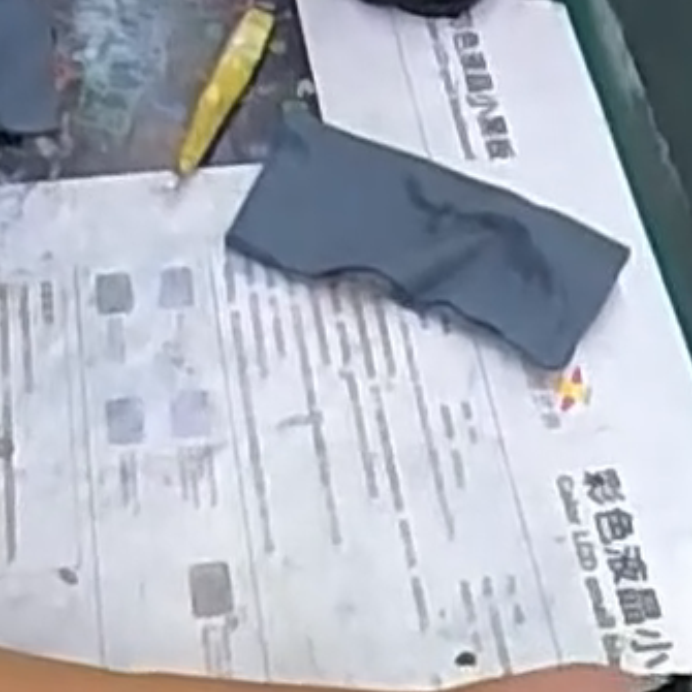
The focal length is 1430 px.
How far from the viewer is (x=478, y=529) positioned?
533mm

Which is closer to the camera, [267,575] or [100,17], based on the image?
[267,575]

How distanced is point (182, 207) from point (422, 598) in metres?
0.201

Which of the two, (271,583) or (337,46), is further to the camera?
(337,46)

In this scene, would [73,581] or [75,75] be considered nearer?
[73,581]

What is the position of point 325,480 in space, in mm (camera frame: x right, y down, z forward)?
(-8, 50, 544)

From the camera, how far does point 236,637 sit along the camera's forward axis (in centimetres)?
50.8

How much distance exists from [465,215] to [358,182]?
1.93 inches

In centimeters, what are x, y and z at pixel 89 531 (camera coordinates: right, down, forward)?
(-9.4, 6.8, 52.7)

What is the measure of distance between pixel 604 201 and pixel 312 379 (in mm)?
154

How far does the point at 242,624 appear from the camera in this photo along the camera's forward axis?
1.673 feet

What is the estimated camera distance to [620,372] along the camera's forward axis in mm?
582

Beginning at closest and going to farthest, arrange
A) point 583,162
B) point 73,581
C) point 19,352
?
point 73,581 → point 19,352 → point 583,162

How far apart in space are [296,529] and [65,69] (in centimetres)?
25.6

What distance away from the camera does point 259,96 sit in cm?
64.4

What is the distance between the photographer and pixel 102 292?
1.916 feet

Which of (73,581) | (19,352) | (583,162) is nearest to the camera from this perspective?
(73,581)

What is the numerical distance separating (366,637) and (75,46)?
0.315 m

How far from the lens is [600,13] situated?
0.692 meters

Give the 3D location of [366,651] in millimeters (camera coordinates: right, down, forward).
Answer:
(7, 106, 505)

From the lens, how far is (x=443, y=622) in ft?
1.681

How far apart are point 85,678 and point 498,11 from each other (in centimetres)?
38.5

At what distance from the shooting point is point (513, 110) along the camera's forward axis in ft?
2.139
